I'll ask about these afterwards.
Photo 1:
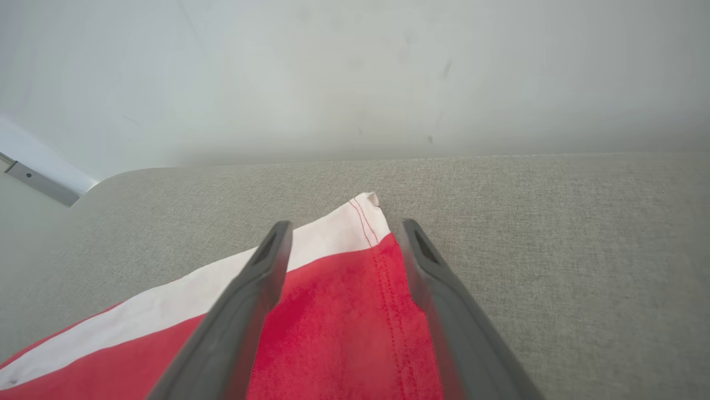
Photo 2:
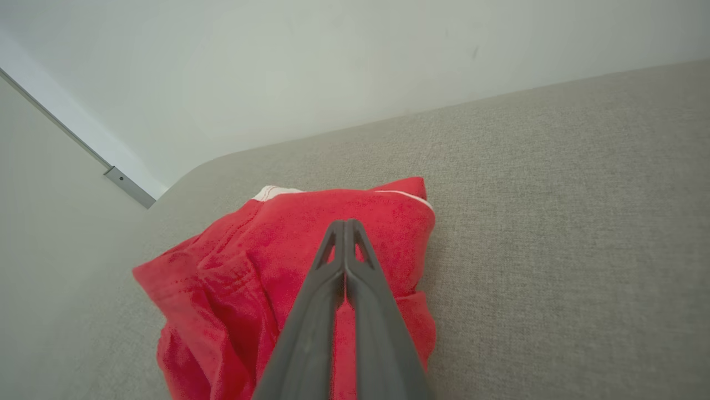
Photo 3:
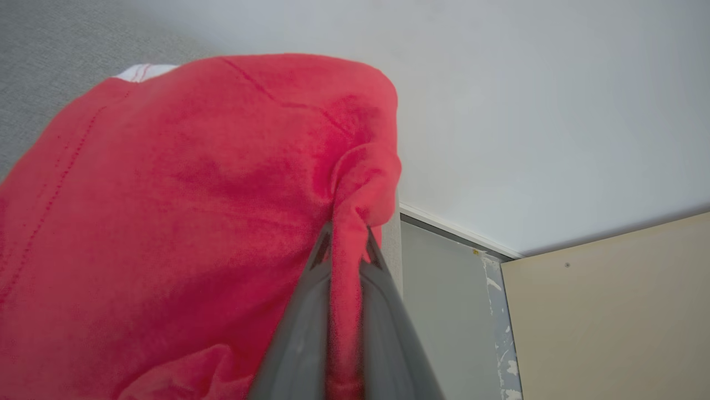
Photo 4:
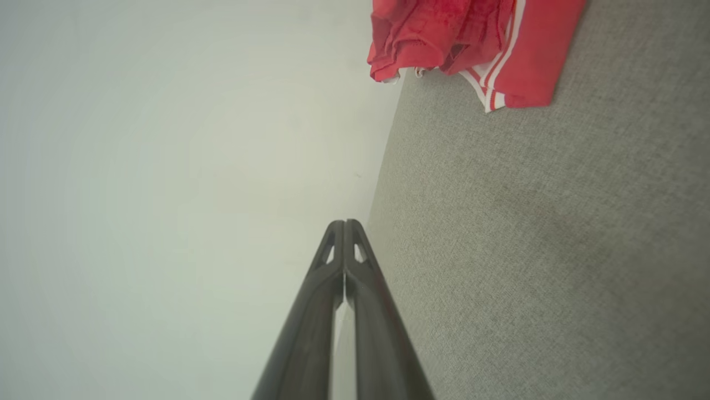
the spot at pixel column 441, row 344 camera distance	0.220 m
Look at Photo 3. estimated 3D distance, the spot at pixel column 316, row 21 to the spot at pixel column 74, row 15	0.245 m
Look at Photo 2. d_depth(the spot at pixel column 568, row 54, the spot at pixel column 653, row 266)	0.232 m
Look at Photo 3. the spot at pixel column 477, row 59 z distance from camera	0.366 m
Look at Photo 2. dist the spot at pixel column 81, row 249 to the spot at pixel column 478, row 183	1.130 m
